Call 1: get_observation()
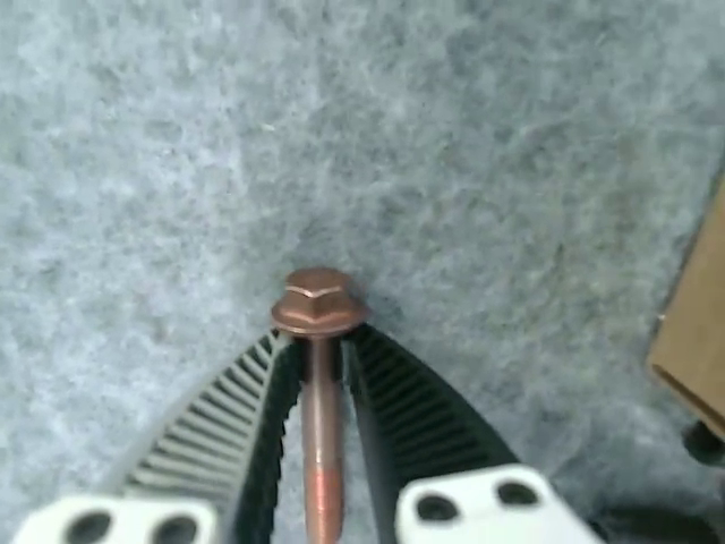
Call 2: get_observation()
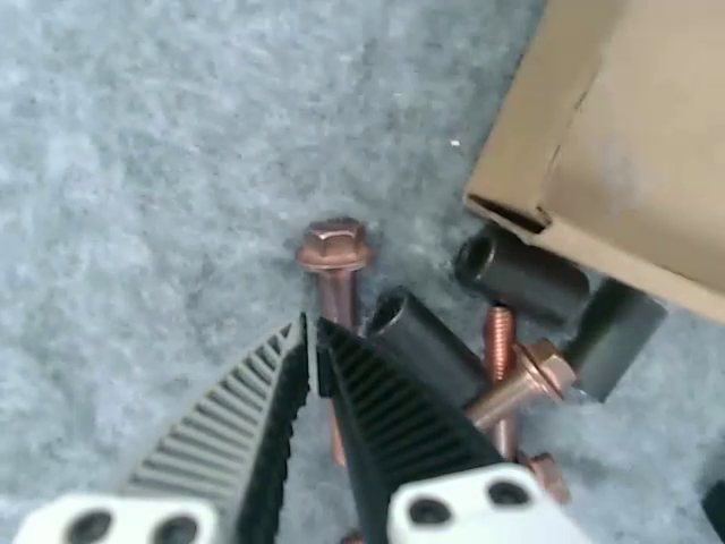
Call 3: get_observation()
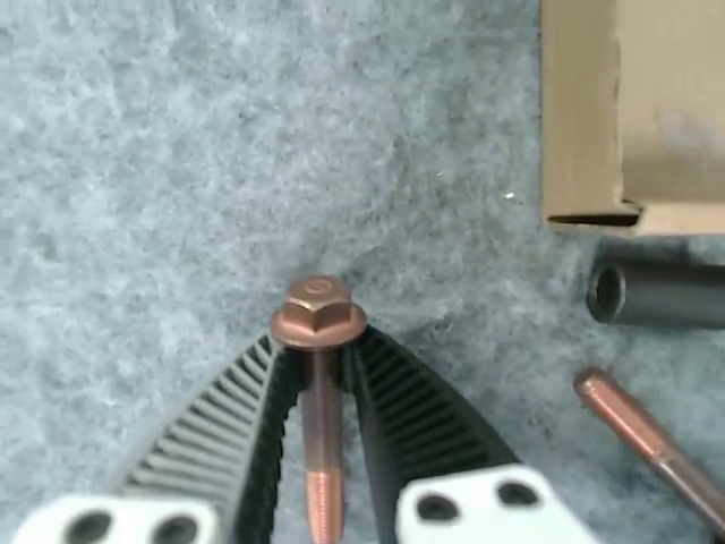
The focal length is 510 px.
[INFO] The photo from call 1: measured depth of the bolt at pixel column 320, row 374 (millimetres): 115
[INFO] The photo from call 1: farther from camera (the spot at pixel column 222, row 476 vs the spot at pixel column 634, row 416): spot at pixel column 634, row 416
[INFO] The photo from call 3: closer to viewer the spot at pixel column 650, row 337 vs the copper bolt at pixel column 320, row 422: copper bolt at pixel column 320, row 422
